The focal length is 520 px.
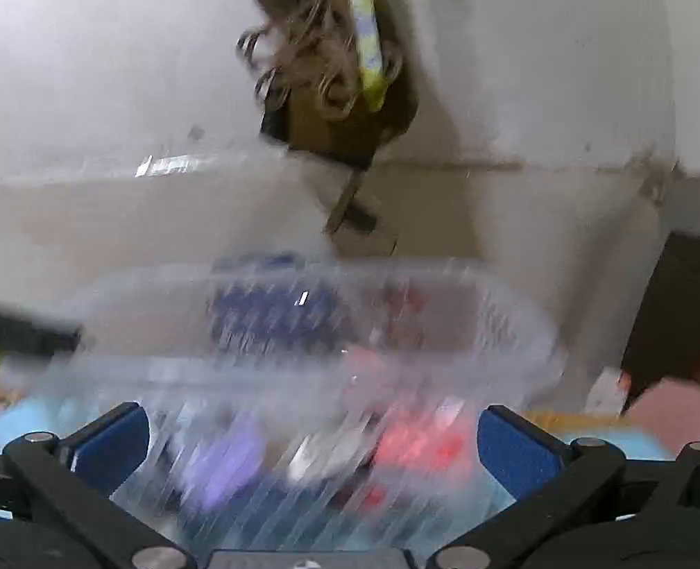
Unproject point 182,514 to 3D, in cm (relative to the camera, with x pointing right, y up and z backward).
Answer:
(-8.7, -12.3, -24.6)

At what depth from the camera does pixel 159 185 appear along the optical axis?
1057mm

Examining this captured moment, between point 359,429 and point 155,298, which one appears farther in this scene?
point 155,298

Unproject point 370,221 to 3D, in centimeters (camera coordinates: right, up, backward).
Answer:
(4.4, 13.2, -108.9)

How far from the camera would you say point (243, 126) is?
3.467 ft

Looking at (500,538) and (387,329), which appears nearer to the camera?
(500,538)

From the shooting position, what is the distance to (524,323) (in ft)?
0.828

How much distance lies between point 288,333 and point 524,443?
299 mm

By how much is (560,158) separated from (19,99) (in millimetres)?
1288

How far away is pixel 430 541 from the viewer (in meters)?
0.255

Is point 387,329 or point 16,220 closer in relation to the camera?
point 387,329

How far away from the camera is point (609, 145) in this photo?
44.40 inches

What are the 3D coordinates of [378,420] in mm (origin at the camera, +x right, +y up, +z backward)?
(13, -61, -229)

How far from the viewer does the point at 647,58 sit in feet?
3.565

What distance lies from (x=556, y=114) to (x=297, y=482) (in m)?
1.121

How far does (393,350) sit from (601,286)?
3.288 ft

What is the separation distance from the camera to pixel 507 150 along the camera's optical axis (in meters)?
1.114

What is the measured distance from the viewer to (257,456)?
0.237m

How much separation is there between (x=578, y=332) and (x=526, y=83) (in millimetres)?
612

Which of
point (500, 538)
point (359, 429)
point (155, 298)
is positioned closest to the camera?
point (500, 538)

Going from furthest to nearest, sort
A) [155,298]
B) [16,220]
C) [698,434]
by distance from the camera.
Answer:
[16,220] > [698,434] > [155,298]

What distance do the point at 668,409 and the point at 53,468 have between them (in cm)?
93.4

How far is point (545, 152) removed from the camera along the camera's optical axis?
44.17 inches
